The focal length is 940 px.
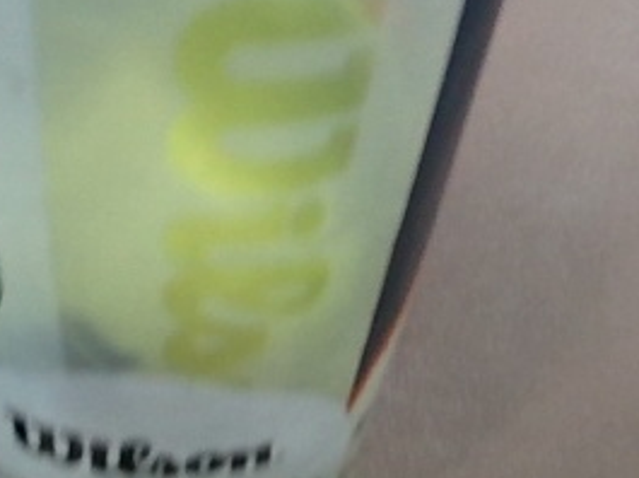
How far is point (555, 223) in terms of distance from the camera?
28.4 centimetres

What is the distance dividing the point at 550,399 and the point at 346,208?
0.152 m

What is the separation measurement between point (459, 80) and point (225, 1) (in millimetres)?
38

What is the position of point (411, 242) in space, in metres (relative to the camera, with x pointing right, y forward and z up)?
(0.012, 0.125, 0.000)

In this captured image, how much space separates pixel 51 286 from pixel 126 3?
0.038 meters

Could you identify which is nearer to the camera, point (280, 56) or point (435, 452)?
point (280, 56)

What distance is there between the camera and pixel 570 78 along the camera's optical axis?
33.4 cm

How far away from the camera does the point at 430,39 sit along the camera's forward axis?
0.096 metres

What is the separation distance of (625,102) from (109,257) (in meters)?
0.265

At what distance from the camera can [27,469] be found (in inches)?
5.21

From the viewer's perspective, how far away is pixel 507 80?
1.077 feet

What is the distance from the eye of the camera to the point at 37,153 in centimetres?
9.2

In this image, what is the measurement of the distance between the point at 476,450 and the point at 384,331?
103 mm

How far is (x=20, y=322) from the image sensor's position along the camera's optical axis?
0.361ft

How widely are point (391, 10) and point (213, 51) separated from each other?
18 millimetres

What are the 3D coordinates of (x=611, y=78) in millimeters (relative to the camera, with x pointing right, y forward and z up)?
(103, 337, 57)

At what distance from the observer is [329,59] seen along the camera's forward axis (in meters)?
0.089

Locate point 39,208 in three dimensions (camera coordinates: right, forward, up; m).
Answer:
(-0.030, 0.097, 0.003)

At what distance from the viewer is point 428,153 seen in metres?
0.113
